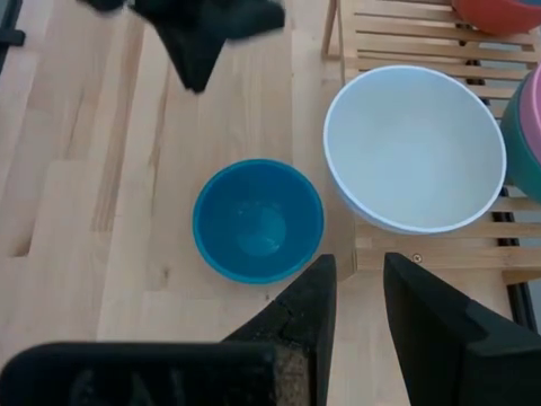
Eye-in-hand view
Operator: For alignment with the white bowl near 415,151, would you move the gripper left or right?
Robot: right
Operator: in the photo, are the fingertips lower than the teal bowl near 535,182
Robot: yep
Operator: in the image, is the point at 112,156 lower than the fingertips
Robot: nope
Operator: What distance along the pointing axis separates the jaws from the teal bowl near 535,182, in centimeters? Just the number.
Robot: 20
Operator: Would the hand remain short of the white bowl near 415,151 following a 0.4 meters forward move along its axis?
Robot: nope
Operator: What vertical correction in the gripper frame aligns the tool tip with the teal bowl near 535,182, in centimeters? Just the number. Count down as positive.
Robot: 4
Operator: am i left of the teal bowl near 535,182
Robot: yep
